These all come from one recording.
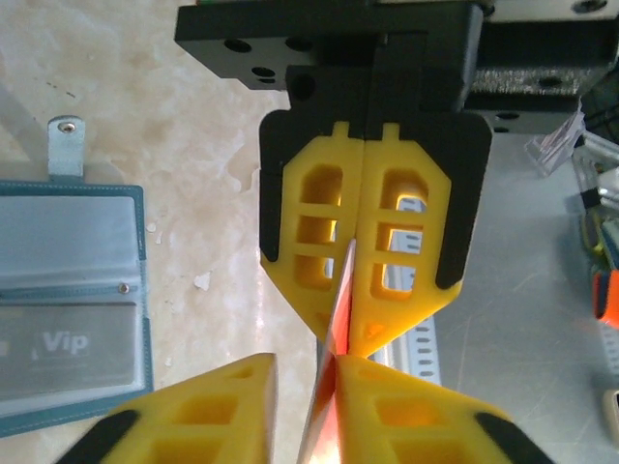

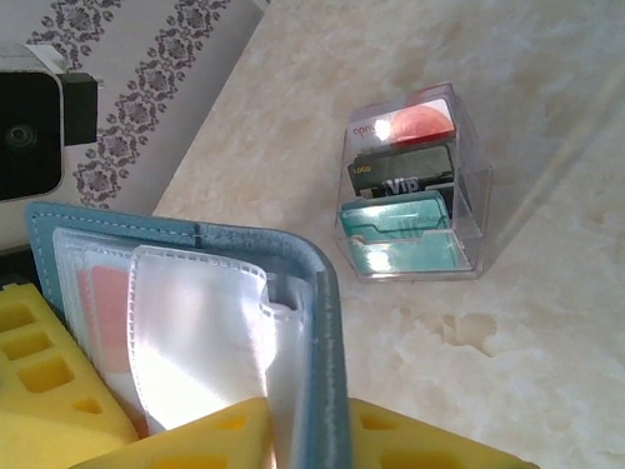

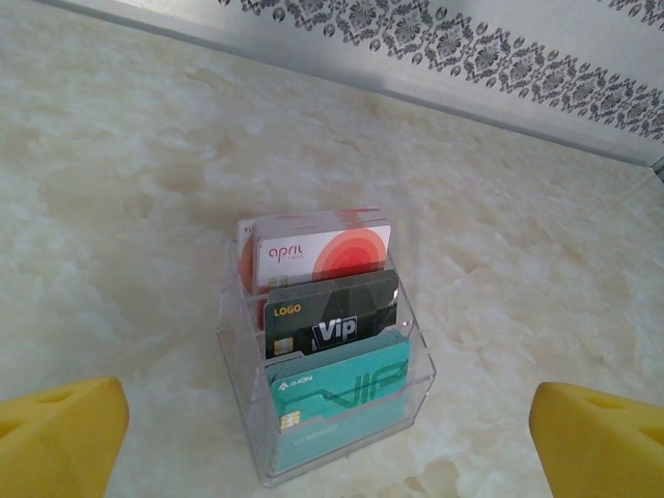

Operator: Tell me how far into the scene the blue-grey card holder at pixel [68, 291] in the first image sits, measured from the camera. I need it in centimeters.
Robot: 24.7
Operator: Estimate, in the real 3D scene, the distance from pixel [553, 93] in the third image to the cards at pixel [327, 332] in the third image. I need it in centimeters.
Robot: 55.0
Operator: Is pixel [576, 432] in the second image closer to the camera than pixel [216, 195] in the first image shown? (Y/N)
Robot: Y.
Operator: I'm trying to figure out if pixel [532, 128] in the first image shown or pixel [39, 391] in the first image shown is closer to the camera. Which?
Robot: pixel [532, 128] in the first image shown
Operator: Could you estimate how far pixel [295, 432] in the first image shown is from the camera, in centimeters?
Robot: 29.9
